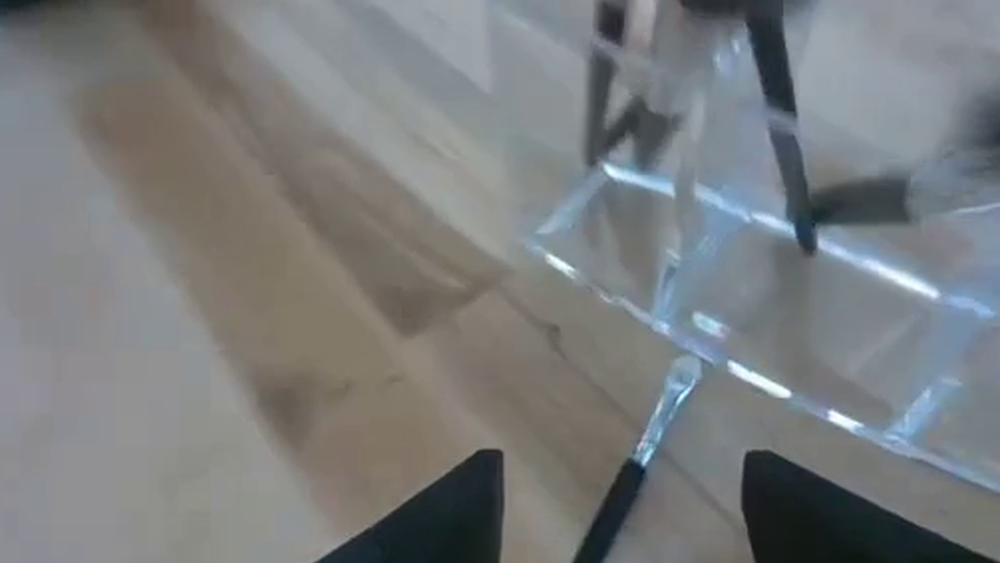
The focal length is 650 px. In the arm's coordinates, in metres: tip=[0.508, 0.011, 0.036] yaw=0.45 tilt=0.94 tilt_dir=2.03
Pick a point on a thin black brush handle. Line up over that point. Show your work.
Thin black brush handle: at (625, 490)
Going straight down, the gripper lands at: (610, 553)
Gap right in the image ≈ 0.004 m
Gap up in the image ≈ 0.015 m
Image right, in the arm's axes = (cos(yaw), sin(yaw)) = (cos(0.45), sin(0.45)) = (0.900, 0.435)
Image up, in the arm's axes = (-sin(yaw), cos(yaw)) = (-0.435, 0.900)
Move = gap right × image right + gap up × image up = 0.004 × (0.900, 0.435) + 0.015 × (-0.435, 0.900) = (-0.003, 0.015) m
Goal = tip + move = (0.508, 0.011) + (-0.003, 0.015) = (0.505, 0.026) m
Length of the move = √((-0.003)² + 0.015²) = 0.015 m
Lined up already (within 0.02 m)? 0.015 < 0.02, so yes
